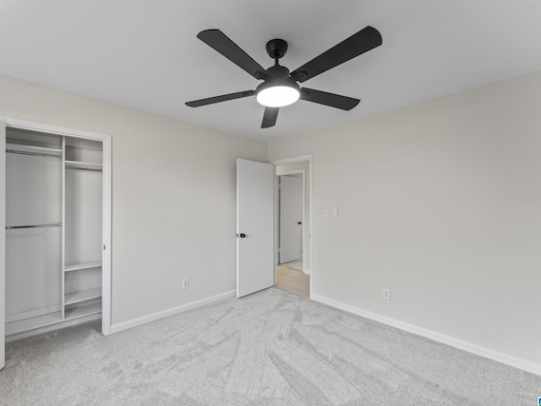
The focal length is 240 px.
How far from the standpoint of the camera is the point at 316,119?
307cm

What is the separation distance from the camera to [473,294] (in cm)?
231

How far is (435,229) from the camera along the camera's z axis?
2512mm

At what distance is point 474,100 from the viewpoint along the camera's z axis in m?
2.30

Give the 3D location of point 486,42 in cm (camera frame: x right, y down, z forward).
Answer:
(140, -105, 167)

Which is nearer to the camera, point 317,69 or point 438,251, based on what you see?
point 317,69

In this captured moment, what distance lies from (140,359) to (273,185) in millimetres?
2828

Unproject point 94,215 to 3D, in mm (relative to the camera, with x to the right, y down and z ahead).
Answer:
(-2167, 152, 2872)

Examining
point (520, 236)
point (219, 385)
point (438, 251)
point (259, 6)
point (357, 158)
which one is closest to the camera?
point (259, 6)

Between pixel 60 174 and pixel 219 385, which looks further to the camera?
pixel 60 174

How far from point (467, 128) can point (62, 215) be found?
421cm

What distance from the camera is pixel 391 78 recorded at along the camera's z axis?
2.12m

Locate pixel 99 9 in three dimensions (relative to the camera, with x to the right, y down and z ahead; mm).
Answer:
(-951, -1068, 1296)

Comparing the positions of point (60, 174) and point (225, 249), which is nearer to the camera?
point (60, 174)

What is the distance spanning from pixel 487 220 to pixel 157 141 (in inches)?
134

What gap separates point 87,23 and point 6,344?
290cm

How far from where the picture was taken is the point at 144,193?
2694 mm

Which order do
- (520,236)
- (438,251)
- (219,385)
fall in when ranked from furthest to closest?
(438,251), (520,236), (219,385)

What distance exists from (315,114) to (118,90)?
207 centimetres

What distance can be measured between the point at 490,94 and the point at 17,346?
4.83m

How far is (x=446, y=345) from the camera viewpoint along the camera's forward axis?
7.85 feet

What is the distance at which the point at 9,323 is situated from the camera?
2282mm

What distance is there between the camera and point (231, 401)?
5.34 feet
